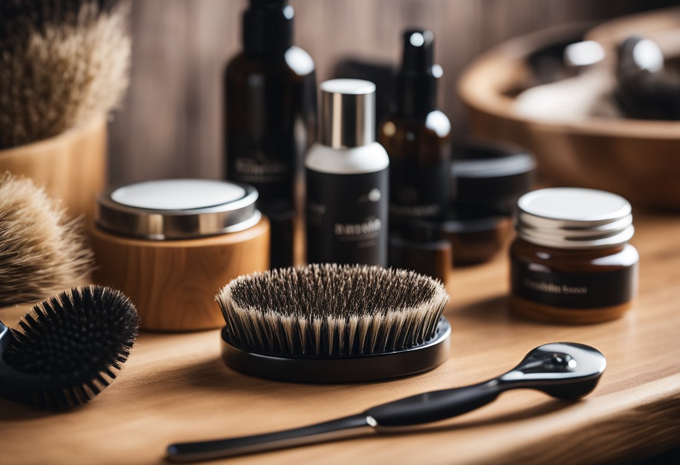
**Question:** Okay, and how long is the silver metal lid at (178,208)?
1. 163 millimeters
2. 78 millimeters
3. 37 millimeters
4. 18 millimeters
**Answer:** 2

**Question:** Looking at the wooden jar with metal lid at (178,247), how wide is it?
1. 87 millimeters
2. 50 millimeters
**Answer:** 1

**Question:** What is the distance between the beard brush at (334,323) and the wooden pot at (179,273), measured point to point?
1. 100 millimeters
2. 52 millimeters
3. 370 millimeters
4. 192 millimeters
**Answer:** 1

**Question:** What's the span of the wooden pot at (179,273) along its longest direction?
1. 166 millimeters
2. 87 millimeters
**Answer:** 2

